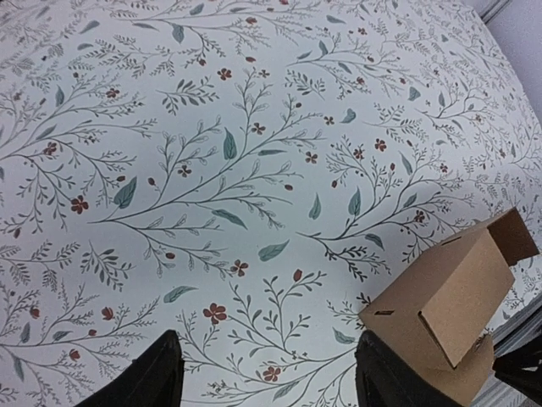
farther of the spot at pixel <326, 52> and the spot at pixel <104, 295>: the spot at pixel <326, 52>
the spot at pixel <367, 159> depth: 310 mm
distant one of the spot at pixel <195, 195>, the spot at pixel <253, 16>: the spot at pixel <253, 16>
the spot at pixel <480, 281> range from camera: 182 mm
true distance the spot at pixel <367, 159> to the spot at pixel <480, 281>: 179 mm
